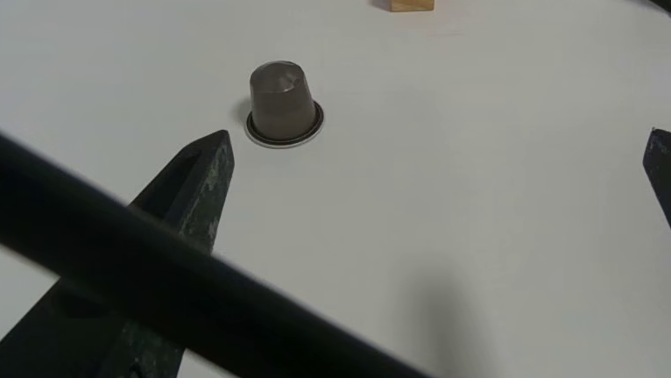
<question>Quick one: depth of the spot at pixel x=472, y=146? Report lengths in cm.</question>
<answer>24.3</answer>
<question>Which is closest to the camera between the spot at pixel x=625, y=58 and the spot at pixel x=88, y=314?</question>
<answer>spot at pixel x=88, y=314</answer>
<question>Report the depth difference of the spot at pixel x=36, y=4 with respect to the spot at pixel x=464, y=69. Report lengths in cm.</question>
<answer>7.6</answer>
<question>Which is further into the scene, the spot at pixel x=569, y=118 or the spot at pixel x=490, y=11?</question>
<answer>spot at pixel x=490, y=11</answer>
